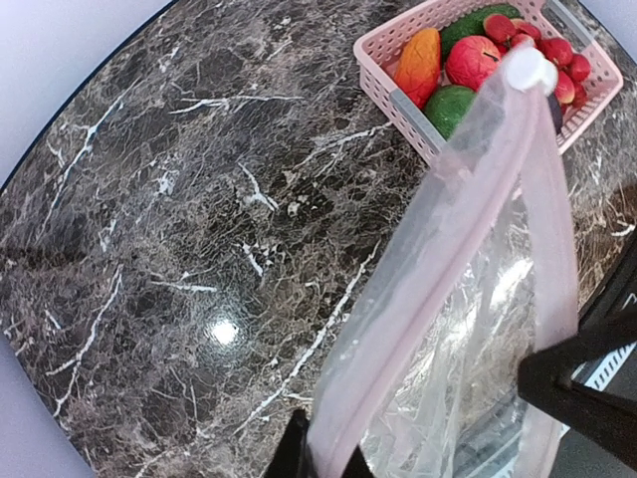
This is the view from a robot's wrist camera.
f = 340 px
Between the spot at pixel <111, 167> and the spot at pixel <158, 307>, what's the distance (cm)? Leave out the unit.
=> 19.4
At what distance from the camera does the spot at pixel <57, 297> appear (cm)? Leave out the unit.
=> 38.7
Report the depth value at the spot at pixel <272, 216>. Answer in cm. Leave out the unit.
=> 36.9
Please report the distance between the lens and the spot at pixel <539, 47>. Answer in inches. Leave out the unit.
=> 11.9
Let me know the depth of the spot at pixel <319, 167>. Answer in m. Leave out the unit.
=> 0.369
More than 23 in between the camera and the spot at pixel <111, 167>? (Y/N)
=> N
